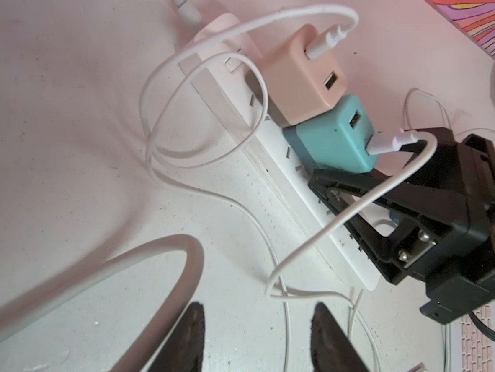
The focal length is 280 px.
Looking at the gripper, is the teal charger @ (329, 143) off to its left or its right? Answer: right
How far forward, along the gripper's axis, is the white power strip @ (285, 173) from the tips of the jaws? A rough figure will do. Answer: 4 inches
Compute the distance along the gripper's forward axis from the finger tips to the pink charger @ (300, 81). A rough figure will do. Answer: 3 inches
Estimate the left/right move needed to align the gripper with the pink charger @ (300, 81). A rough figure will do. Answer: right 1 inch
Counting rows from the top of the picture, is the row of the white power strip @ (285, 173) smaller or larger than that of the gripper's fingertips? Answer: smaller
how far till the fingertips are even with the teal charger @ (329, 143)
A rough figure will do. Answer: 4 inches
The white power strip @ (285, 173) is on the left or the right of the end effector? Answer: right
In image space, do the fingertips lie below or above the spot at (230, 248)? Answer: below
